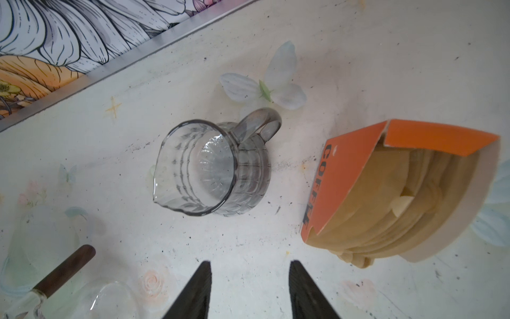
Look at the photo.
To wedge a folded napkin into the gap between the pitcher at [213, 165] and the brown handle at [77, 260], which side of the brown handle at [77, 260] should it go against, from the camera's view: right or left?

Right.

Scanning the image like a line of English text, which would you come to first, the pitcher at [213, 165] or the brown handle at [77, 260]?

The brown handle.

